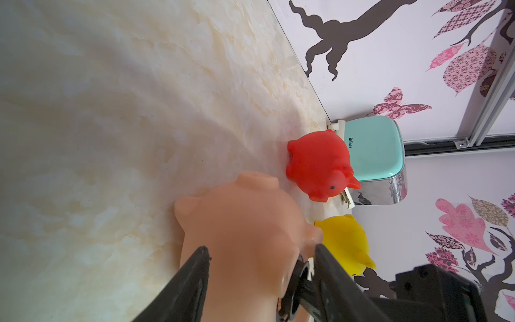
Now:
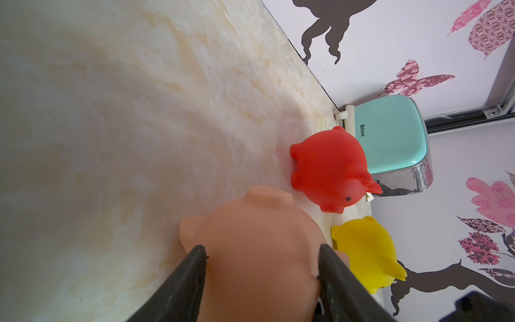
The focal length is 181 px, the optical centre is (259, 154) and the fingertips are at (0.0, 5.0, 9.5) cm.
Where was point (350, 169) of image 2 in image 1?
[335, 162]
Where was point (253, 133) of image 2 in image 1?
[260, 123]
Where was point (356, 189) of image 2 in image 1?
[340, 179]
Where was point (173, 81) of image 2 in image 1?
[207, 66]
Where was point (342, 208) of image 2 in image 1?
[326, 196]
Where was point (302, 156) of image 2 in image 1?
[297, 150]
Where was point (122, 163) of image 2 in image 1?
[169, 118]
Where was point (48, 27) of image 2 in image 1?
[135, 12]
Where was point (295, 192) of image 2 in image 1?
[288, 181]
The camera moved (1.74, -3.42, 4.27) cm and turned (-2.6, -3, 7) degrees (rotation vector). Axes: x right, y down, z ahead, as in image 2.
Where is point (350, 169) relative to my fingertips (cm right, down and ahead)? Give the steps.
In image 1: (335, 162)
Lens distortion: small
Corrected for the turn = (335, 162) rotated by (2.6, 3, -7) degrees = (346, 144)
Parallax in y = 144 - 169 = -25 px
Pixels from centre = 144 - 154 = -10 px
Depth = (focal length * move down - pixels from centre * move ahead) / parallax = (181 * (-3.42) - (-10) * 4.27) / (-25) = (-619.02 - (-42.7)) / (-25) = -576.32 / (-25) = 23.1 cm
Right of the camera = (x - centre x) * depth / focal length = (350 - 259) * 23.1 / 181 = 11.6 cm
Down from the camera = (y - centre y) * depth / focal length = (169 - 154) * 23.1 / 181 = 1.9 cm
From the fingertips = (right, down, depth) - fingertips = (11.6, 1.9, 23.1) - (0.0, 5.0, 9.5) = (11.6, -3.1, 13.6) cm
Would closing now pinch that exact spot? no
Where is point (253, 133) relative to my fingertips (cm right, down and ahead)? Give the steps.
In image 1: (260, 123)
Lens distortion: small
Corrected for the turn = (260, 123) rotated by (2.6, 3, -7) degrees = (265, 114)
Parallax in y = 114 - 133 = -19 px
Pixels from centre = 114 - 154 = -40 px
Depth = (focal length * move down - pixels from centre * move ahead) / parallax = (181 * (-3.42) - (-40) * 4.27) / (-19) = (-619.02 - (-170.8)) / (-19) = -448.22 / (-19) = 23.6 cm
Right of the camera ~ -0.8 cm
Down from the camera ~ -2.5 cm
From the fingertips = (right, down, depth) - fingertips = (-0.8, -2.5, 23.6) - (0.0, 5.0, 9.5) = (-0.8, -7.5, 14.1) cm
Would closing now pinch that exact spot? no
